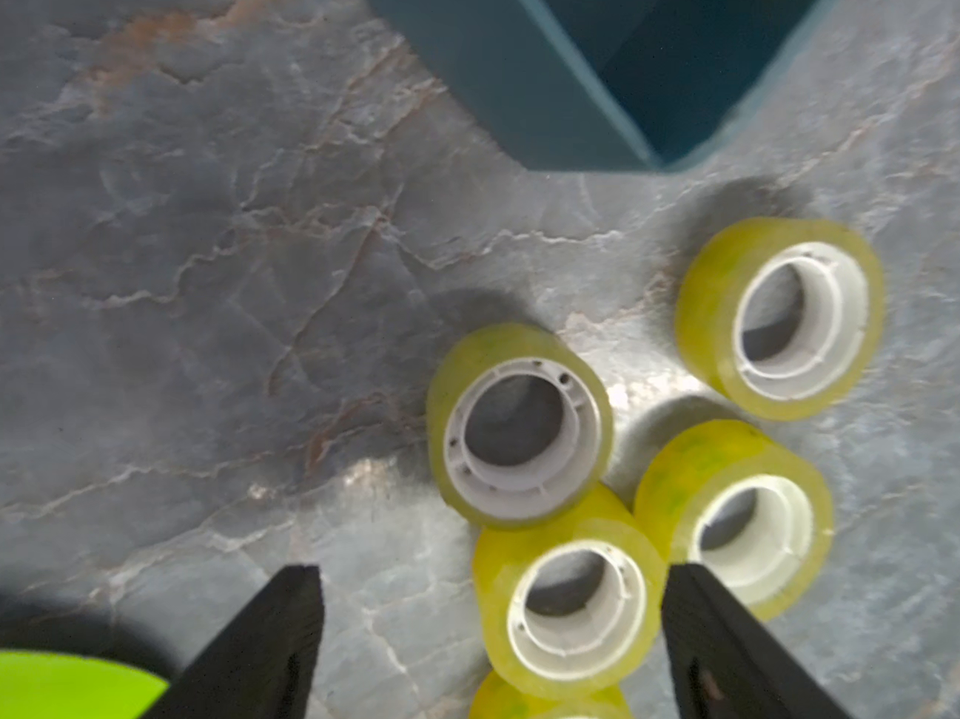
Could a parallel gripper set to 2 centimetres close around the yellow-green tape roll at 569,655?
no

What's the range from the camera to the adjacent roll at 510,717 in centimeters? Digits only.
13.2

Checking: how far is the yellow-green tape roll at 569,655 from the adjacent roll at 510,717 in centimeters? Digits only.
2.3

